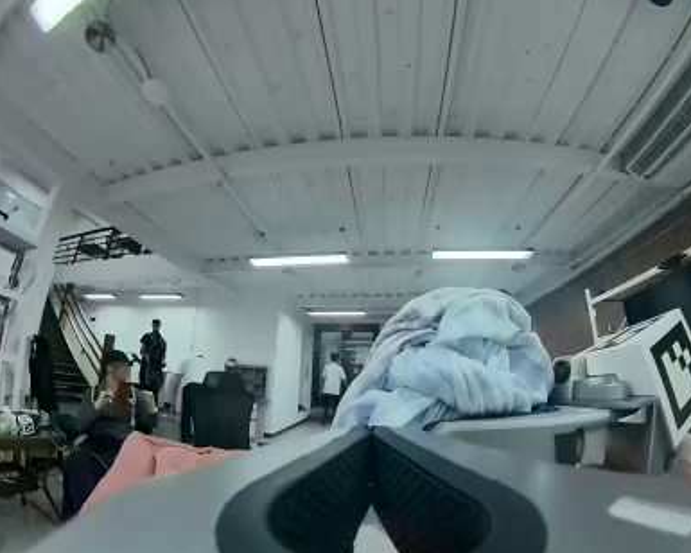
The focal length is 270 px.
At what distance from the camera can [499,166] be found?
7.210 feet

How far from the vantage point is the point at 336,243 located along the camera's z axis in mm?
3779

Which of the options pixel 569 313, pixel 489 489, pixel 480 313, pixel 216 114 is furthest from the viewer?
pixel 569 313

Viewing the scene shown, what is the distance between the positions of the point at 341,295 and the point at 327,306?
33.4cm

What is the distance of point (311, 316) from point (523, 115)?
14.725 feet

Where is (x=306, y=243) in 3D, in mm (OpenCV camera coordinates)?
(-553, -467, 3790)

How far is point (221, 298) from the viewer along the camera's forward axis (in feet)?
15.86

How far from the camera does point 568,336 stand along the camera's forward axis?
11.060 feet

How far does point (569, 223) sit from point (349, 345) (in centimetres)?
395.2

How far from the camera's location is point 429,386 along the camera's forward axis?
121mm

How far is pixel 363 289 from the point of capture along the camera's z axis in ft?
16.37

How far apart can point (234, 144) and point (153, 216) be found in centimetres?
184.5

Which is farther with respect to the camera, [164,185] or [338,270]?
[338,270]

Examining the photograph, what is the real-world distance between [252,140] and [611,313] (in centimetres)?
423.6

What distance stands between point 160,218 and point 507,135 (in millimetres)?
3944

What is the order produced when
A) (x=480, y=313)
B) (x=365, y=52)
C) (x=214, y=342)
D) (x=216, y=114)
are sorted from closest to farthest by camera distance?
1. (x=480, y=313)
2. (x=365, y=52)
3. (x=216, y=114)
4. (x=214, y=342)

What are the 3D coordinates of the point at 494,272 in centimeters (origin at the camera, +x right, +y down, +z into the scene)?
(245.7, -10.5, 411.0)

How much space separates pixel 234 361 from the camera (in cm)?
450.9

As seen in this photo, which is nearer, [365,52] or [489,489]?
[489,489]

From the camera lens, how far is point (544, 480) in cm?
5.3

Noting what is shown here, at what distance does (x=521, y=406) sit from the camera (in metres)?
0.12

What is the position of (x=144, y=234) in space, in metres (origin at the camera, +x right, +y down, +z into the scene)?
(-2.676, -0.597, 3.218)

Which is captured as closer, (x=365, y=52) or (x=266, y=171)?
(x=365, y=52)
